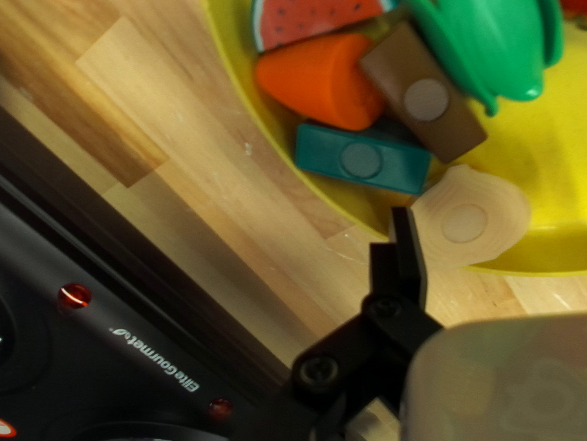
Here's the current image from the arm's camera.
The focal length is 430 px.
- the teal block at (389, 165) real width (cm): 2.1
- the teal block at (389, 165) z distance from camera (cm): 16.6
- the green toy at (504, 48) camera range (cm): 13.7
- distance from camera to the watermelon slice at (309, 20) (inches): 5.7
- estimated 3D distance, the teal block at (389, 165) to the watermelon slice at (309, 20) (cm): 5.8
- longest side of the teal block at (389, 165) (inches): 2.0
